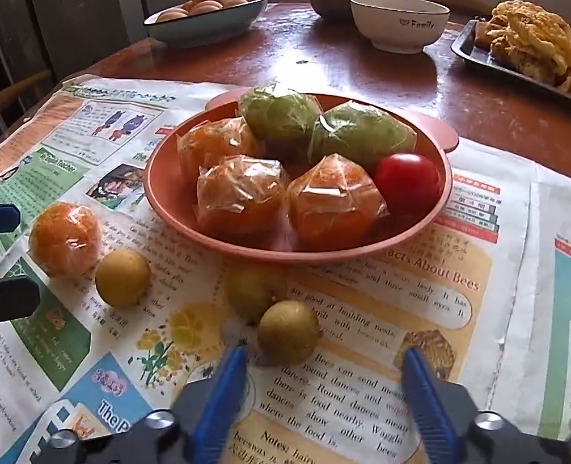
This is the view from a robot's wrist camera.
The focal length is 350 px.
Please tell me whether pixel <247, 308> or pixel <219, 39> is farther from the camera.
Pixel <219, 39>.
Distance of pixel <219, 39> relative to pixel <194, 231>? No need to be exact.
39 centimeters.
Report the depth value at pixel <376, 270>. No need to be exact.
15 centimeters.
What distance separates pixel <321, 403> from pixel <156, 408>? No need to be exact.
6 centimeters.
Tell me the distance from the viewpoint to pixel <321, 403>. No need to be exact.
11 centimeters.
